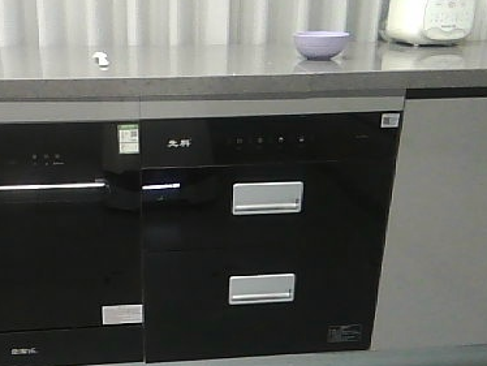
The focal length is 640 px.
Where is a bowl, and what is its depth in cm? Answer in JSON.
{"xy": [323, 44], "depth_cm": 151.8}
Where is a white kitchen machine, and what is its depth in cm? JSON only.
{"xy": [429, 11], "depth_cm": 175.5}
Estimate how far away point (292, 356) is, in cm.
168.1
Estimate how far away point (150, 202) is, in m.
1.462
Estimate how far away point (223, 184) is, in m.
1.464
